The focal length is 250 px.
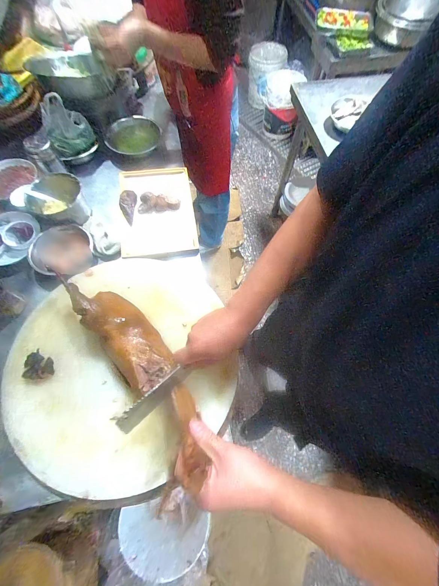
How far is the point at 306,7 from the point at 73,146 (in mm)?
2239

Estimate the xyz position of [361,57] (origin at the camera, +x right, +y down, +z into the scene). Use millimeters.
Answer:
(810, -1341, 1431)

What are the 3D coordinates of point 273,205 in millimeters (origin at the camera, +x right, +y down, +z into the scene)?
(375, -605, 1733)

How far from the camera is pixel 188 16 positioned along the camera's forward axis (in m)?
0.811

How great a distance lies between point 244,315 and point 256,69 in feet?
7.196

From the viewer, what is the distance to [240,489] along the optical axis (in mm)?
323

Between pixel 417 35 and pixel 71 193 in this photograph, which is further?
pixel 417 35

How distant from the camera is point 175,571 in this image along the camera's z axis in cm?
78.0

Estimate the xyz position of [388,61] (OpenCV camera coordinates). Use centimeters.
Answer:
(95.2, -130.4, 141.6)

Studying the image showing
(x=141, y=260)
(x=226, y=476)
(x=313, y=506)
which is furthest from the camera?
(x=141, y=260)

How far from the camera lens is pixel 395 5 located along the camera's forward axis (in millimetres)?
1401

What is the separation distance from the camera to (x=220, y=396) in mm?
494

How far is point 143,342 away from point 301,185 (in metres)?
1.387

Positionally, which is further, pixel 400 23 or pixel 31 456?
pixel 400 23

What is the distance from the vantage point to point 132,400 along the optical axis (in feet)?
1.598

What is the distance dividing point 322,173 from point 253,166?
1.721 meters

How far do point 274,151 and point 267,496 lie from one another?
6.992 feet

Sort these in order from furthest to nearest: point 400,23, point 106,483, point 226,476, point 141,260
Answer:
point 400,23 > point 141,260 > point 106,483 > point 226,476

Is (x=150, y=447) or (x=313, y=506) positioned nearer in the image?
(x=313, y=506)

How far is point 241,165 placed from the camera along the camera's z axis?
72.77 inches

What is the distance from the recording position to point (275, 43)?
1857 mm

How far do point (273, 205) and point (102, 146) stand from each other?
1.172 m

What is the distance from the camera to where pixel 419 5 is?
139.3 centimetres
